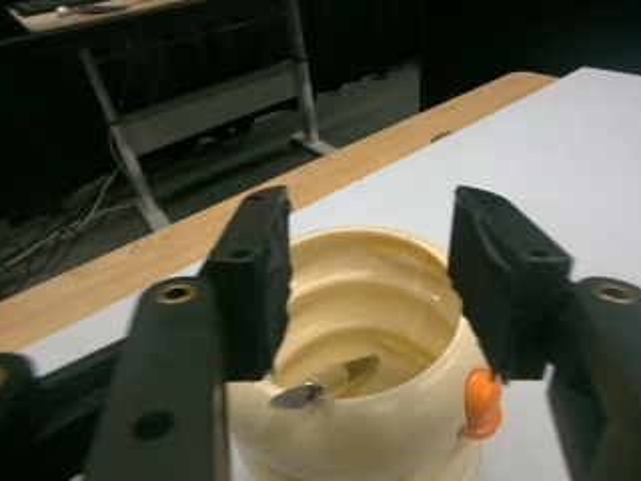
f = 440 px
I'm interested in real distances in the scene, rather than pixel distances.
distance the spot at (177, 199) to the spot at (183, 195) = 0.03 m
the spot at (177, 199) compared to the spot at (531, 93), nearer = The spot at (531, 93)
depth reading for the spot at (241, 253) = 0.08 m
